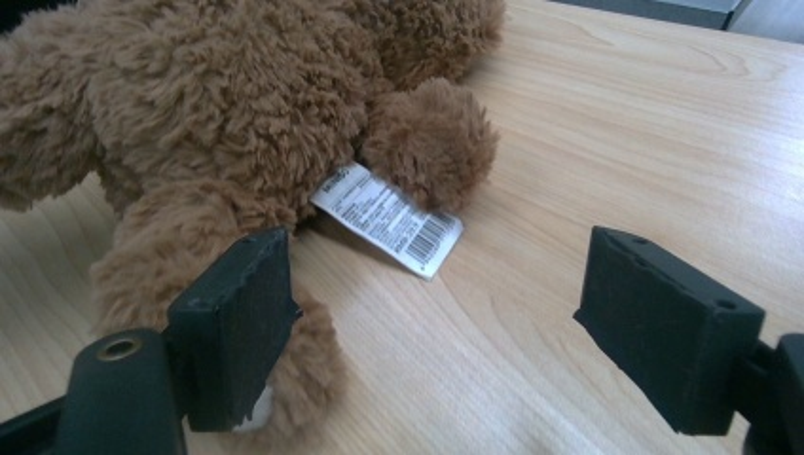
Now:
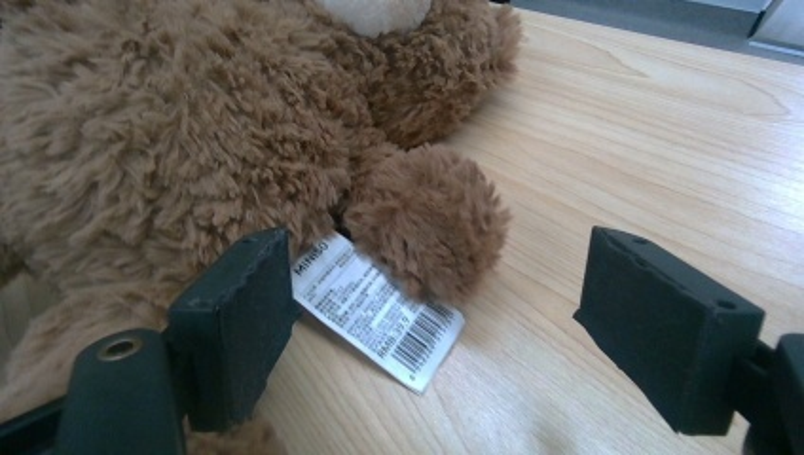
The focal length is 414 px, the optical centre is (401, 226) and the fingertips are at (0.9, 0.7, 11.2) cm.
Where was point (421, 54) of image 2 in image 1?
[424, 16]
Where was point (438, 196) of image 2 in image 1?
[442, 115]
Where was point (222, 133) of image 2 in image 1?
[275, 64]
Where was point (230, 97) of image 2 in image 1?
[280, 38]
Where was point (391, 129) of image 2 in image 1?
[398, 82]
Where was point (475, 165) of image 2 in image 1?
[471, 94]
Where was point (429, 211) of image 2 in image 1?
[435, 128]
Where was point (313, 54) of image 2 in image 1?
[338, 13]
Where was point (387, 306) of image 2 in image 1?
[400, 215]
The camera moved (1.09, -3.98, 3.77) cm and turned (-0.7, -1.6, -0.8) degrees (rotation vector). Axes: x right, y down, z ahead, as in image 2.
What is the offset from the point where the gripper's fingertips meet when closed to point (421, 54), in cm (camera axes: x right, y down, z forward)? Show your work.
Match in image 1: (424, 16)
Lens distortion: small
With the camera's turn undone = (424, 16) rotated by (0.7, 1.6, 0.8) degrees = (439, 10)
Shift in y = 10 - 54 = -44 px
Pixels from centre = 10 - 226 = -216 px
Depth = (focal length * move down - pixels from centre * move ahead) / shift = (414 * (-3.98) - (-216) * 3.77) / (-44) = (-1647.72 - (-814.32)) / (-44) = -833.4 / (-44) = 18.9 cm
Right of the camera = (x - centre x) * depth / focal length = (421 - 401) * 18.9 / 414 = 0.9 cm
Down from the camera = (y - centre y) * depth / focal length = (54 - 226) * 18.9 / 414 = -7.9 cm
From the fingertips = (right, down, depth) - fingertips = (0.9, -7.9, 18.9) - (0.9, 0.7, 11.2) = (0.0, -8.6, 7.7) cm
Between the fingers? no
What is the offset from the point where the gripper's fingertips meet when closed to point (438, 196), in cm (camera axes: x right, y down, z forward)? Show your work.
Match in image 1: (442, 115)
Lens distortion: small
With the camera's turn undone = (442, 115) rotated by (0.7, 1.6, 0.8) degrees = (455, 110)
Shift in y = 110 - 196 = -86 px
Pixels from centre = 110 - 226 = -116 px
Depth = (focal length * move down - pixels from centre * move ahead) / shift = (414 * (-3.98) - (-116) * 3.77) / (-86) = (-1647.72 - (-437.32)) / (-86) = -1210.4 / (-86) = 14.1 cm
Right of the camera = (x - centre x) * depth / focal length = (438 - 401) * 14.1 / 414 = 1.3 cm
Down from the camera = (y - centre y) * depth / focal length = (196 - 226) * 14.1 / 414 = -1.0 cm
From the fingertips = (right, down, depth) - fingertips = (1.3, -1.0, 14.1) - (0.9, 0.7, 11.2) = (0.4, -1.7, 2.9) cm
Between the fingers? no
